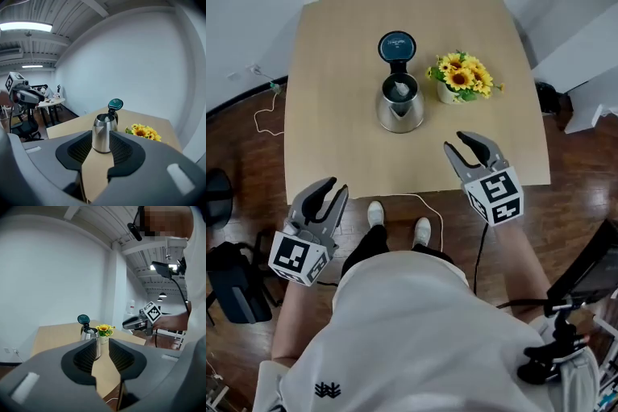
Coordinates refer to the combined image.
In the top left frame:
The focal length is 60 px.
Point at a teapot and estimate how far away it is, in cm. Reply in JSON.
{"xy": [101, 137], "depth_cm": 26.5}
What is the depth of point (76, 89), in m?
1.880
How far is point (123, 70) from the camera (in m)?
0.850
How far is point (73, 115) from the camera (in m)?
2.405
